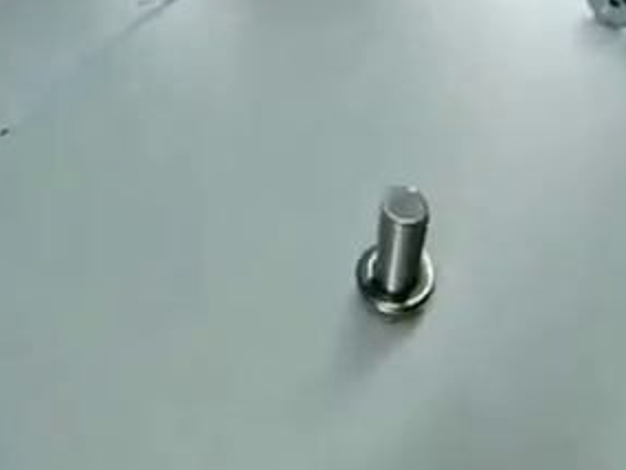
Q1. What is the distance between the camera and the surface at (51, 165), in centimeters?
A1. Approximately 30.8 centimeters.

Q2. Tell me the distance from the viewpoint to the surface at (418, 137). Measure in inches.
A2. Estimated at 11.1 inches.

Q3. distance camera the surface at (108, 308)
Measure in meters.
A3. Close to 0.229 meters.

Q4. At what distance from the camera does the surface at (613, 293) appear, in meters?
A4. Somewhere near 0.211 meters.

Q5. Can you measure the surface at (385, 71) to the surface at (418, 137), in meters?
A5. Straight line: 0.075 meters.

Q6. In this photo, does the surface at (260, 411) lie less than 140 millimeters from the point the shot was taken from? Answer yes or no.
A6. no

